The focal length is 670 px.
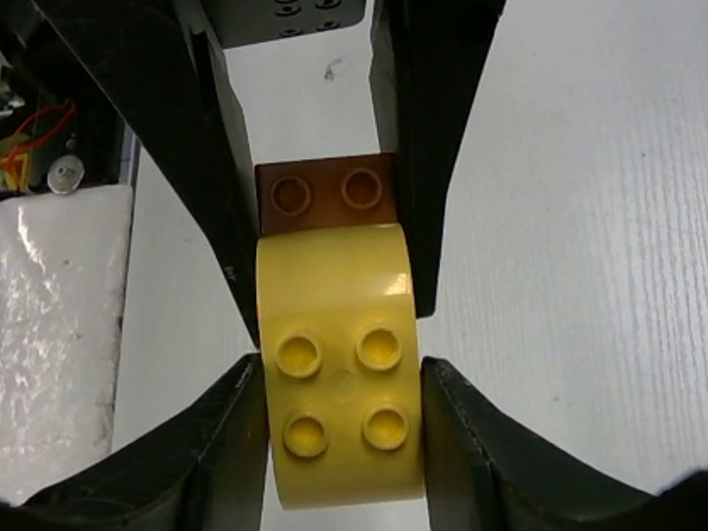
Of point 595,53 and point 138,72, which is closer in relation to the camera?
point 138,72

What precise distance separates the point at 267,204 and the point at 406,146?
0.03 m

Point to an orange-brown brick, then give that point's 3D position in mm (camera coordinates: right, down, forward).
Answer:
[325,192], at (-6, -16, 149)

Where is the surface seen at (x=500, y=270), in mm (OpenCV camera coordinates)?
(81, 3, 373)

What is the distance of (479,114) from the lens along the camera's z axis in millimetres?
405

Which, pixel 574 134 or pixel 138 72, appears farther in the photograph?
pixel 574 134

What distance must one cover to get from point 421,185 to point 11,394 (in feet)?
1.27

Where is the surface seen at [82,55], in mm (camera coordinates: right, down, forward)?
(-44, -34, 108)

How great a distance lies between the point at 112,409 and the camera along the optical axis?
40.9 cm

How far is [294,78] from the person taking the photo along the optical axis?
447mm

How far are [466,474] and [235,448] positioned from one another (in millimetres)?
37

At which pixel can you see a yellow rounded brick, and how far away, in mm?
(337, 401), 133 mm

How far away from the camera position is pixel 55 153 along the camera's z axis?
474 mm

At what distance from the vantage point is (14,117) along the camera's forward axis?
0.50 metres

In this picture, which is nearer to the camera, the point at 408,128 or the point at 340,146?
the point at 408,128

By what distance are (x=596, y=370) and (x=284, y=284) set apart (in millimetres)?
257

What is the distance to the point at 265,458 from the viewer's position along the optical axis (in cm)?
13.1

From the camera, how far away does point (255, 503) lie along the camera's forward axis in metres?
0.12

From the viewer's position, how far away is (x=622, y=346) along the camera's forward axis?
0.34m
